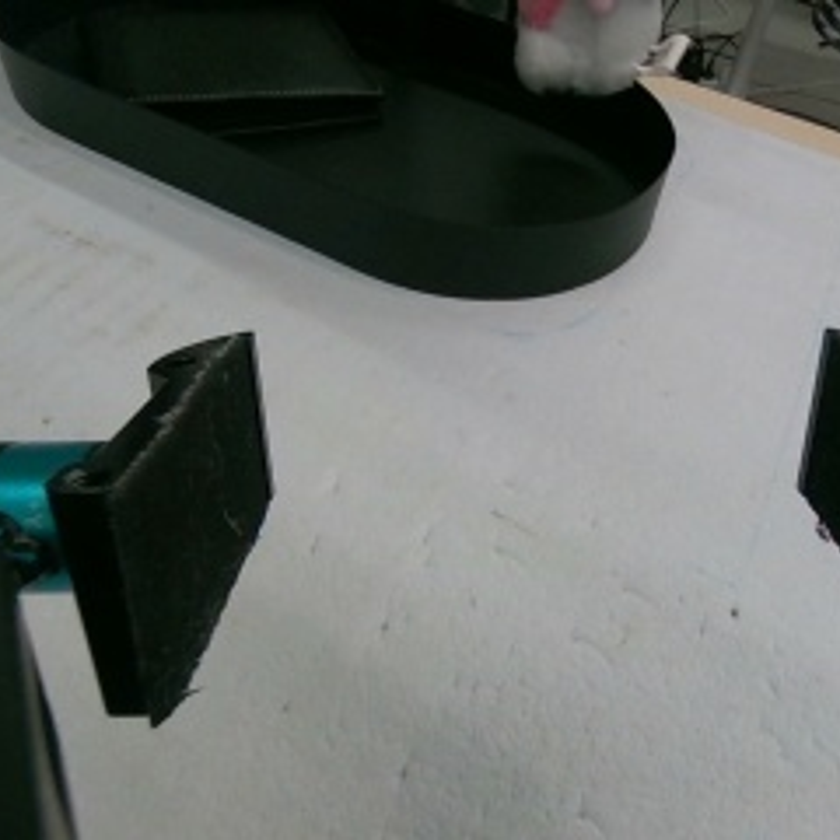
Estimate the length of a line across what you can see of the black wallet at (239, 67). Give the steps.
Actual span ~ 10.9 cm
Endpoints: (94, 75), (360, 62)
Span in pixels = sqrt((360 - 94)**2 + (75 - 62)**2) = 266 px
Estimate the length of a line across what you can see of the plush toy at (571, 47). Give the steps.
Actual span ~ 4.8 cm
Endpoints: (519, 47), (649, 47)
Span in pixels = 649 - 519 = 130 px
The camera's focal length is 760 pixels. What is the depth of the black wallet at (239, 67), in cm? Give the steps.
Depth = focal length * actual span / span in pixels = 760 * 10.9 / 266 = 31.1 cm
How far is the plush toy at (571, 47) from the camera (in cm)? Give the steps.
Depth = focal length * actual span / span in pixels = 760 * 4.8 / 130 = 28.1 cm
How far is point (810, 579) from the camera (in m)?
0.199
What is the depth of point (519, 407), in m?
0.229
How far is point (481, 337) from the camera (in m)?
0.247
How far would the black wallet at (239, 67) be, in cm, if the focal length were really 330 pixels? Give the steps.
Depth = focal length * actual span / span in pixels = 330 * 10.9 / 266 = 13.5 cm
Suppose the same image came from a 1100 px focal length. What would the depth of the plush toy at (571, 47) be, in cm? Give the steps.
Depth = focal length * actual span / span in pixels = 1100 * 4.8 / 130 = 40.6 cm
